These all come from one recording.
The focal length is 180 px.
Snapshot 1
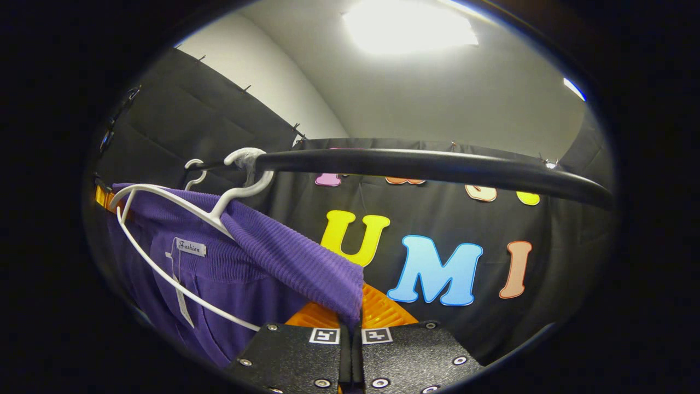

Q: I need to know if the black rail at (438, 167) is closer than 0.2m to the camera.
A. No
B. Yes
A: B
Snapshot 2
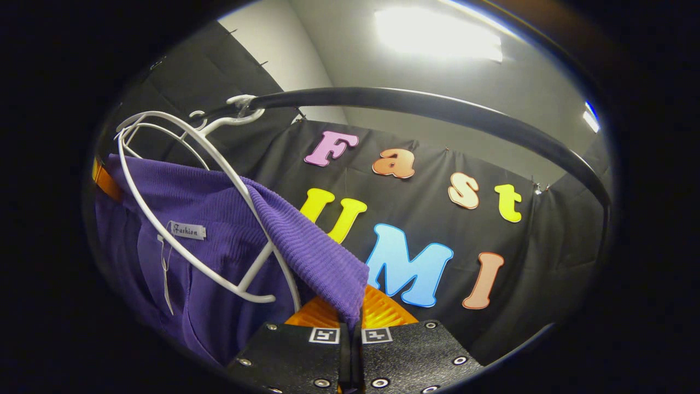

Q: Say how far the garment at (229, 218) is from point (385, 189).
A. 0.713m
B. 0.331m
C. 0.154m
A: A
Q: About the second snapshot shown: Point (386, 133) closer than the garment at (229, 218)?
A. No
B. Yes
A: A
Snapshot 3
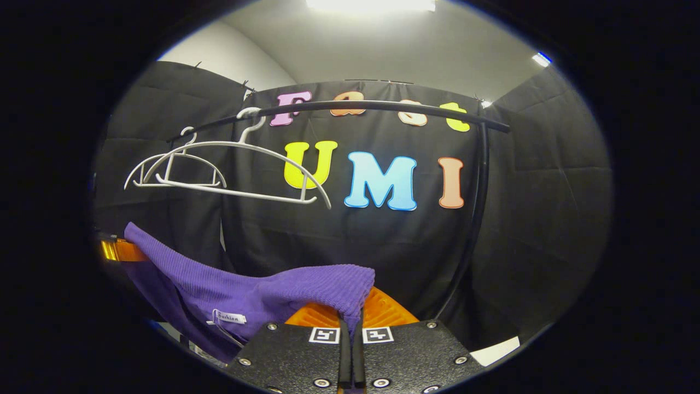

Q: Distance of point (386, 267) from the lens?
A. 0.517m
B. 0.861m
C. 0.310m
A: B
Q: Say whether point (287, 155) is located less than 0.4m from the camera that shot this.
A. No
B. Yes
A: A
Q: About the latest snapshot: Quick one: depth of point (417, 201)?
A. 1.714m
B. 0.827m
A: B
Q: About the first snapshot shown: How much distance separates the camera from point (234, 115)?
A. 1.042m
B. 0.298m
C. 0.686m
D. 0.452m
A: A
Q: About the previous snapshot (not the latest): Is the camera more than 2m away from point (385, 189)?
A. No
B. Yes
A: A
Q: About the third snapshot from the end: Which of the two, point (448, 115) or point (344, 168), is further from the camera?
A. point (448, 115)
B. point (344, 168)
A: A
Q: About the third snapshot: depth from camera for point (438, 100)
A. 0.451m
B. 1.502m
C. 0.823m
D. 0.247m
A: C
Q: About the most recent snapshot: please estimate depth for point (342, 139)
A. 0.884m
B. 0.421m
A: A
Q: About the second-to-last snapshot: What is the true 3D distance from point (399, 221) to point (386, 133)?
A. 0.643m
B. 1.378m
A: A
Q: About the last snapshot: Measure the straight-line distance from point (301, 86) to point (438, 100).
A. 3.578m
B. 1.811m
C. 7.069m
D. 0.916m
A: D
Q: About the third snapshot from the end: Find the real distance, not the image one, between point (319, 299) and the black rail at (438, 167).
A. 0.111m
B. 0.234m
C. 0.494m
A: A
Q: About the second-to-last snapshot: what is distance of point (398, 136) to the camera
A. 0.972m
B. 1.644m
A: A
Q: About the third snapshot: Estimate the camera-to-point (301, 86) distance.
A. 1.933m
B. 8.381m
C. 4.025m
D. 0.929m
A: D
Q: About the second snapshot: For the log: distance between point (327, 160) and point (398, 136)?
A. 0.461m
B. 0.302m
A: A
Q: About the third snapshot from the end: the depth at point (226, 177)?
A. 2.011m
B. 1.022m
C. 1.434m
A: B
